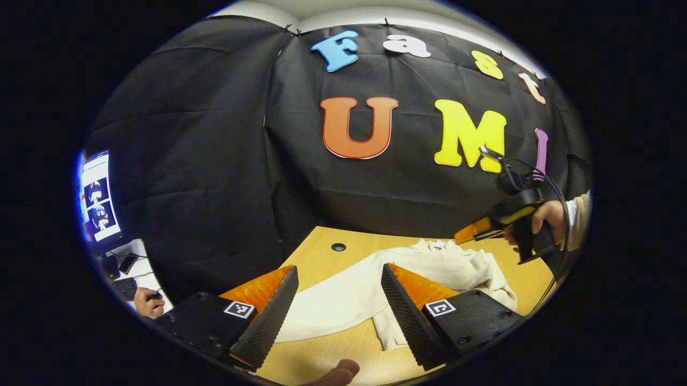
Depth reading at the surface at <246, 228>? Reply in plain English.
That's 0.679m.

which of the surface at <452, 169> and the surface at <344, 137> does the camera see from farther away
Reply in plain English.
I'd go with the surface at <344, 137>.

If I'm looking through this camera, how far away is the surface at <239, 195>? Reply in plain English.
Estimated at 0.634m.

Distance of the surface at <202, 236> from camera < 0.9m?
yes

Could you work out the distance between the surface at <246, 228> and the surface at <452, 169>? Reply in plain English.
About 0.898m apart.

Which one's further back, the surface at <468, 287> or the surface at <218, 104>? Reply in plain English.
That would be the surface at <218, 104>.

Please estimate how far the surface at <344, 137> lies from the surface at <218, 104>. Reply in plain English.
It comes to 0.559m.

